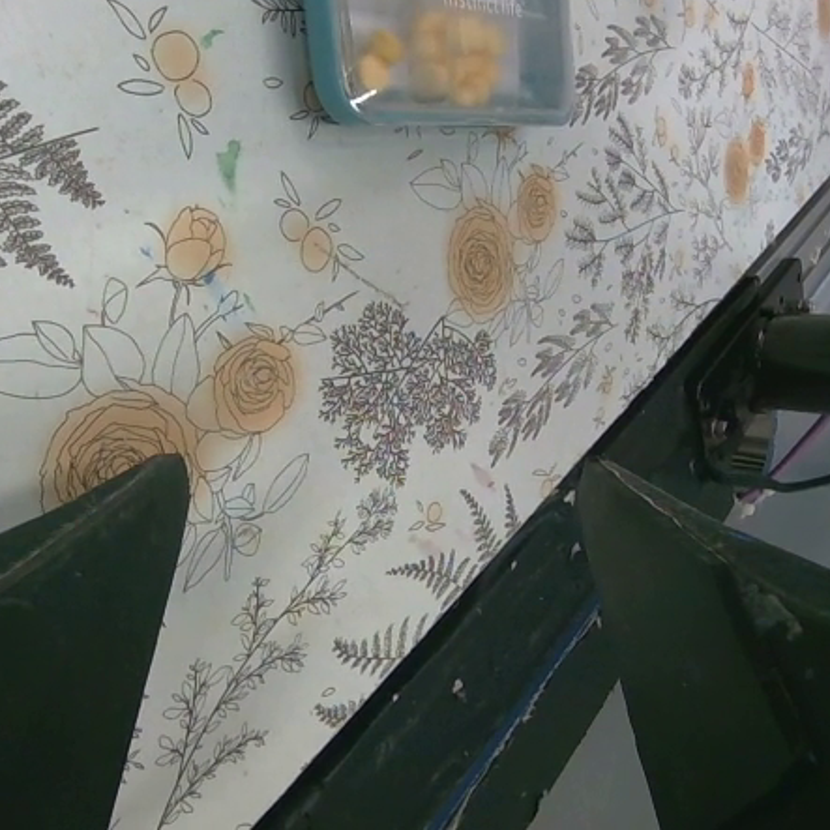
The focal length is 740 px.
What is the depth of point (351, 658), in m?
0.23
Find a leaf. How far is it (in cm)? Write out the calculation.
Pixel: (15, 366)
Opposite edges: (16, 336), (16, 396)
Size in pixels = 396 - 336 = 60 px
Physical size ~ 1.2 cm
Distance from the camera = focal length * physical size / size in pixels = 740 * 1.2 / 60 = 14.8 cm
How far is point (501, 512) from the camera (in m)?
0.29
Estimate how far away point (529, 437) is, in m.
0.29
